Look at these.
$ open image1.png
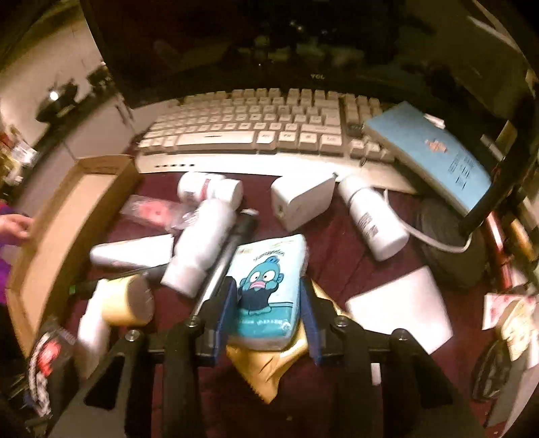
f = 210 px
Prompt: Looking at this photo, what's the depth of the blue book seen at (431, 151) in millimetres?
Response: Roughly 168 millimetres

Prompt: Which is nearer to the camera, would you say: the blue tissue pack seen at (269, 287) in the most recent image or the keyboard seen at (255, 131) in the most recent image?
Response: The blue tissue pack

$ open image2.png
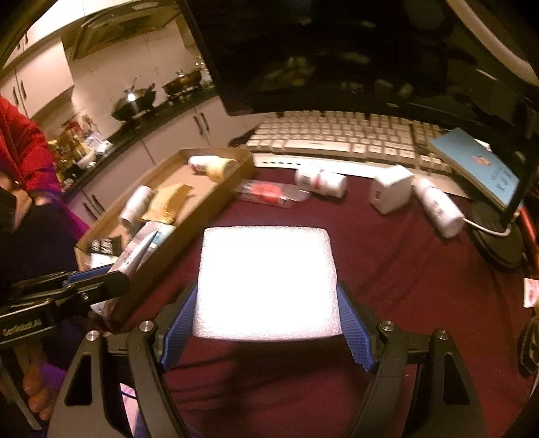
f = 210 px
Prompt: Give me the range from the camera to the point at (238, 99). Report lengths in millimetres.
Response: Roughly 393 millimetres

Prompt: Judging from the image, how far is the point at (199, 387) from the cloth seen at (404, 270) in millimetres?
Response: Roughly 209 millimetres

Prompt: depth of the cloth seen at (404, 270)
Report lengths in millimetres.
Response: Roughly 160 millimetres

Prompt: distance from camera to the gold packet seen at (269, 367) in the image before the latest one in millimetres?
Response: Roughly 101 millimetres

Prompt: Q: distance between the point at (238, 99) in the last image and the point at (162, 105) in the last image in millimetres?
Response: Roughly 1049 millimetres

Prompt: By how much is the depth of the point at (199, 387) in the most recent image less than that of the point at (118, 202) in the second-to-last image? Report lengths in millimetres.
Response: 84 millimetres

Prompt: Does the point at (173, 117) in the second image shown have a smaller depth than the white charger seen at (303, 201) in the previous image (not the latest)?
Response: No

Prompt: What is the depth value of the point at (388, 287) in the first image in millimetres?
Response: Roughly 127 millimetres

